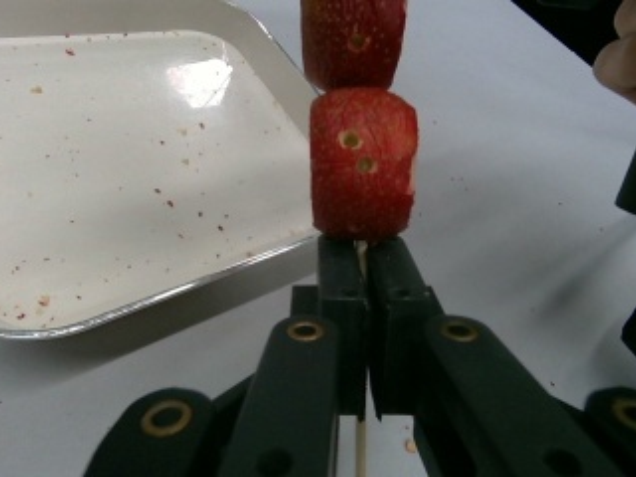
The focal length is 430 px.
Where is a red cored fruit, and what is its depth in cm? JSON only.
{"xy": [362, 120], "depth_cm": 8.1}
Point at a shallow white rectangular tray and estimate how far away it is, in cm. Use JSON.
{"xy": [102, 171], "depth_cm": 15.3}
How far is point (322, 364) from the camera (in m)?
0.06
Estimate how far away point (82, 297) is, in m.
0.13
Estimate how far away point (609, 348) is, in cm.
18.9
